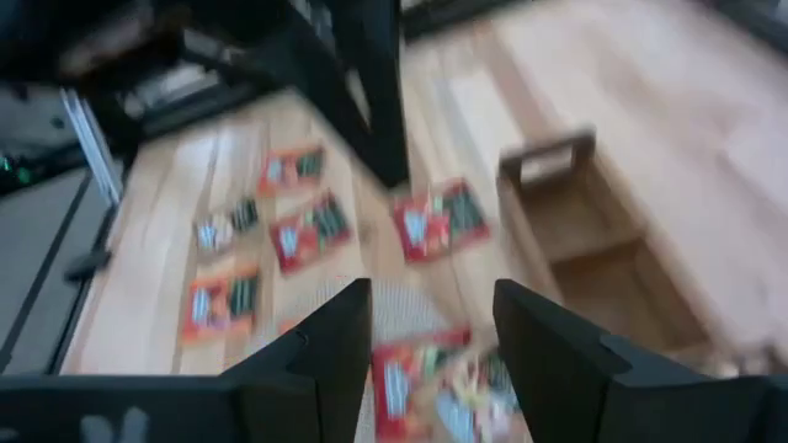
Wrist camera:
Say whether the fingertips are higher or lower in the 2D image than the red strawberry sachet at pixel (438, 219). lower
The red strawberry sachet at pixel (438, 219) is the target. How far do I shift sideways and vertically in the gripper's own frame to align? right 0.027 metres; down 0.066 metres
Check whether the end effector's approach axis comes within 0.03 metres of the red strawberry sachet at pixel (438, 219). no
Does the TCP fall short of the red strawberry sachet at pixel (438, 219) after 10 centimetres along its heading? yes
